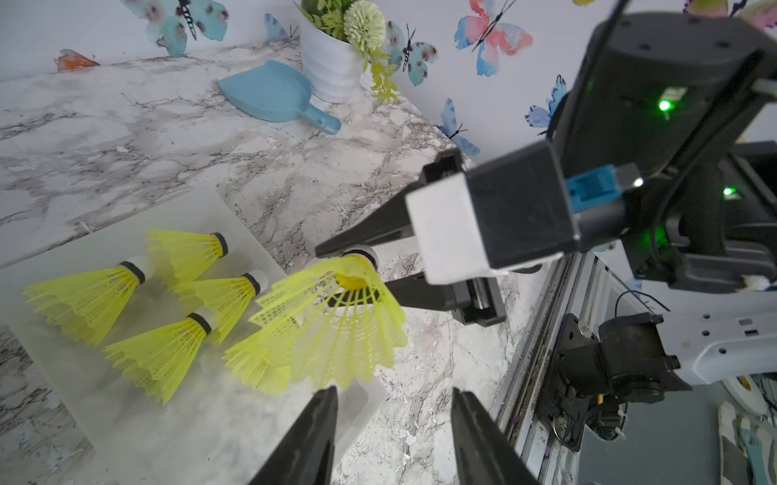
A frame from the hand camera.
Prompt: Is the shuttlecock seen at (82, 302) still farther away than 4.9 cm along the line the tool tip is pointing? Answer yes or no.
Response: Yes.

Prompt: For the shuttlecock seen at (82, 302), what's the left/right correction for the gripper? Reply in plain English.
Response: 25.1 cm left or so.

